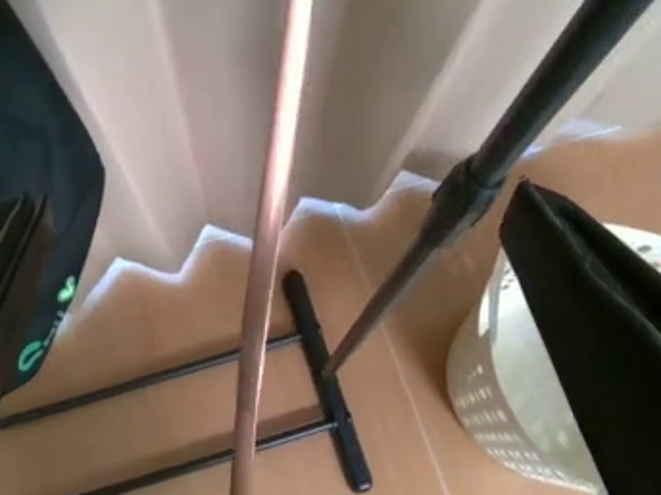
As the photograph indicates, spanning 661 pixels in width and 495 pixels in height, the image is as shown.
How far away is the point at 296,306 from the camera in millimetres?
1213

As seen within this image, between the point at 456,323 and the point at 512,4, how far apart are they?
2.081ft

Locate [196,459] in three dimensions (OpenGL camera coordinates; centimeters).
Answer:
(-23.7, -37.4, -109.7)

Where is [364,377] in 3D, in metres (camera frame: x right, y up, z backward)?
(0.056, -0.240, -1.207)

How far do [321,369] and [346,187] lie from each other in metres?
0.341

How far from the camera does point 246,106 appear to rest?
0.770 m

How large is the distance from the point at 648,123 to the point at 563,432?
2.715 ft

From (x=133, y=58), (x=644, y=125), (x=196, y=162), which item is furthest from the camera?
(x=644, y=125)

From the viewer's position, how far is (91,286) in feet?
3.834

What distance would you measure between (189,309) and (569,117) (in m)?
0.833

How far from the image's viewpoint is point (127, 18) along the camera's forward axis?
0.566 metres

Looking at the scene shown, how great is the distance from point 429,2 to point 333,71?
169 mm

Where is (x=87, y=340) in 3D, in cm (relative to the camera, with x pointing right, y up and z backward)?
(-46.6, -17.9, -115.9)

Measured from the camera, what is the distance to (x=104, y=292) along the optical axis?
1.196m

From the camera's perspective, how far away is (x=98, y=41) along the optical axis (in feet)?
1.828

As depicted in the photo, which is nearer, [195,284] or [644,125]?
[195,284]

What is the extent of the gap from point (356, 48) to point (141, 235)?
17.84 inches

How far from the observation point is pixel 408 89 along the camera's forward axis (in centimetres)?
89.2

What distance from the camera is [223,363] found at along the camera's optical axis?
117.4cm

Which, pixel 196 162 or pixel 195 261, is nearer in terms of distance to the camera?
pixel 196 162

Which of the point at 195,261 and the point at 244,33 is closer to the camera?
the point at 244,33

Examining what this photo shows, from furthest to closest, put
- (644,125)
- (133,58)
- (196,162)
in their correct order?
(644,125)
(196,162)
(133,58)

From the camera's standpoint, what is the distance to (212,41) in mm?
653
